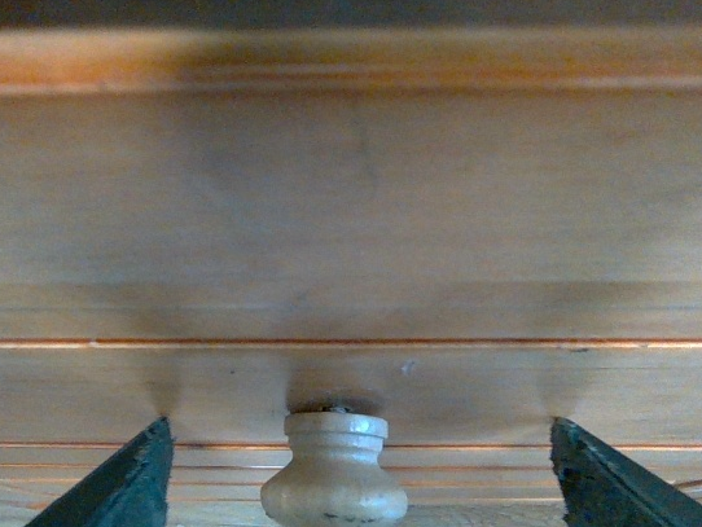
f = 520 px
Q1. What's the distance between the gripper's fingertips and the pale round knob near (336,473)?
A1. Estimated at 14 millimeters.

